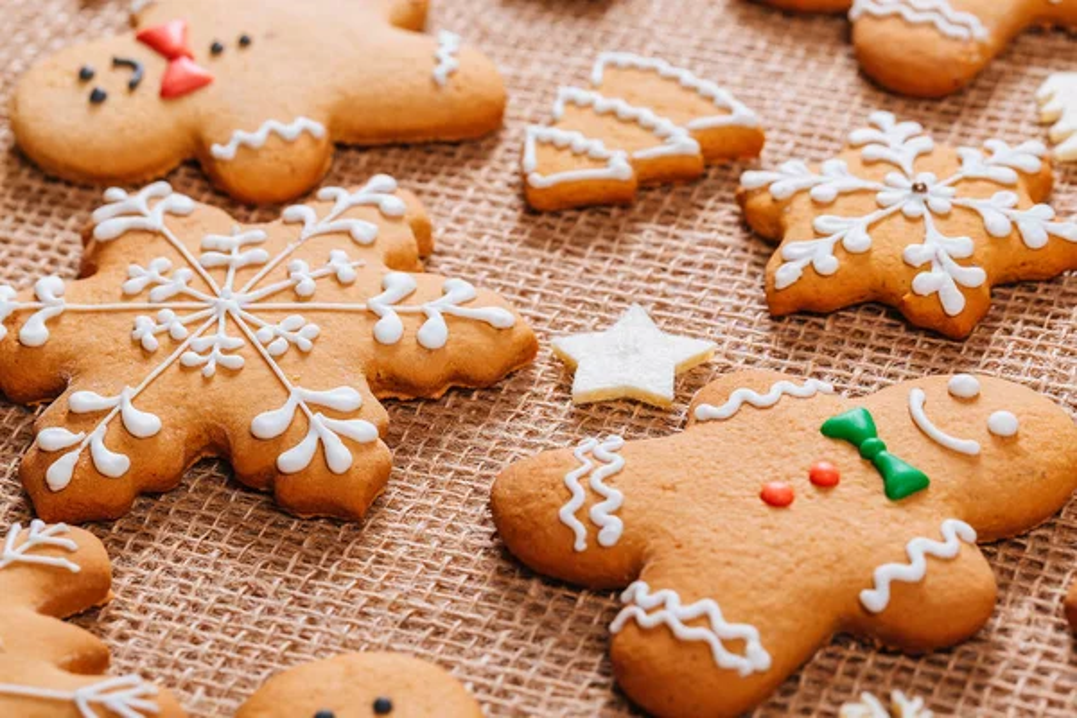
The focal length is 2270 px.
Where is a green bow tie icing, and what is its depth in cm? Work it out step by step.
Position in the image: (876, 453)
Endpoints: (839, 415), (921, 490)
Apparent span = √((921 - 839)² + (490 - 415)²) = 111 px
Real span ≈ 1.8 cm
Depth = focal length × real span / apparent span = 2270 × 1.8 / 111 = 36.8 cm
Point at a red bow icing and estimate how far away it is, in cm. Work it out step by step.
Position in the image: (176, 58)
Endpoints: (158, 26), (191, 92)
Apparent span = √((191 - 158)² + (92 - 26)²) = 74 px
Real span ≈ 1.4 cm
Depth = focal length × real span / apparent span = 2270 × 1.4 / 74 = 42.9 cm
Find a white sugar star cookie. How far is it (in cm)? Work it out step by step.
Position in the image: (630, 361)
Endpoints: (566, 363), (713, 354)
Apparent span = √((713 - 566)² + (363 - 354)²) = 147 px
Real span ≈ 2.6 cm
Depth = focal length × real span / apparent span = 2270 × 2.6 / 147 = 40.1 cm
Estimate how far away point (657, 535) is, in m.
0.367
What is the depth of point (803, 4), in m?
0.462
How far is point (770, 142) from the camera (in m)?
0.440
